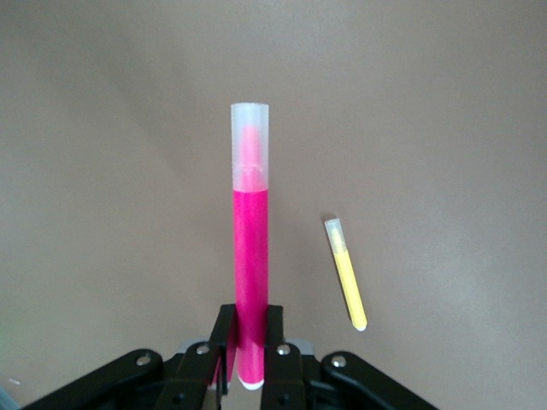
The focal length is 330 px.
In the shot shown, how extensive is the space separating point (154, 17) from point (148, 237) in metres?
0.221

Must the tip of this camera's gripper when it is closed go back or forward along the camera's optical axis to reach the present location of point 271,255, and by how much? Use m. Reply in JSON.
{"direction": "forward", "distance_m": 0.198}

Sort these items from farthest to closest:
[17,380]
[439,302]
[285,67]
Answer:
[17,380], [439,302], [285,67]

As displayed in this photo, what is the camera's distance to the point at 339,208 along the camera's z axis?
1.124 ft

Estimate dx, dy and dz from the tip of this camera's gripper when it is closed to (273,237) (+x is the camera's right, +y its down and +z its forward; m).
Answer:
(0.008, -0.027, 0.192)

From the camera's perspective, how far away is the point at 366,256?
0.355m

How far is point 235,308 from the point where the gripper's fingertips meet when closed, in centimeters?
1.7

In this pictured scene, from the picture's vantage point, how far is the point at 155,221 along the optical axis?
0.360 m

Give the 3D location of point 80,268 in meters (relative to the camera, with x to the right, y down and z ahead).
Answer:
(-0.227, 0.073, 0.382)

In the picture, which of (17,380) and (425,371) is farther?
(17,380)

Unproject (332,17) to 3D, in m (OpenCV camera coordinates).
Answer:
(0.051, -0.171, 0.297)

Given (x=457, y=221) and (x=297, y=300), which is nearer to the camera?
(x=457, y=221)

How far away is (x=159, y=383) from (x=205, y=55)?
0.945 ft

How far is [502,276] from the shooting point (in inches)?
13.79

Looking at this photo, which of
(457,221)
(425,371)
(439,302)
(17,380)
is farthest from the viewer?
(17,380)

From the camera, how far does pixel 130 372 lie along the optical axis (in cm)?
10.3

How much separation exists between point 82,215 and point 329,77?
0.301 metres

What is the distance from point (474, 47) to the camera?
295mm

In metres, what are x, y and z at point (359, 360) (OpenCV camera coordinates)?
(0.028, 0.052, 0.111)

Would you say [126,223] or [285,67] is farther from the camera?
[126,223]

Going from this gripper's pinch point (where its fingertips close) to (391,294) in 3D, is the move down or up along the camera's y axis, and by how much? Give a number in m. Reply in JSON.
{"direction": "down", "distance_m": 0.037}

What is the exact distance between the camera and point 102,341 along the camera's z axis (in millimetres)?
407

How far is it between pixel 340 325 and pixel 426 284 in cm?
10.5

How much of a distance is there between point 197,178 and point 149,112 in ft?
0.267

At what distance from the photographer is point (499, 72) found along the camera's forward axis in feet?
0.981

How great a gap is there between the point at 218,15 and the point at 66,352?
435 mm

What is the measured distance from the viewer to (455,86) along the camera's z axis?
11.99 inches
